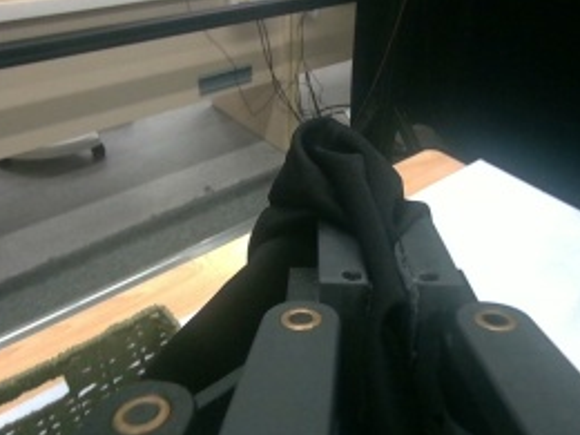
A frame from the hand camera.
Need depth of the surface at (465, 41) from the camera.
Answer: The distance between the lens and the surface at (465, 41) is 1.59 meters.
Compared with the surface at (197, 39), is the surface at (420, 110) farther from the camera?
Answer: yes
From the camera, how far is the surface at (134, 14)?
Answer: From the viewpoint of this photo, the surface at (134, 14) is 1.40 meters away.
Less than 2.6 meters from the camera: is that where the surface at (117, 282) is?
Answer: yes
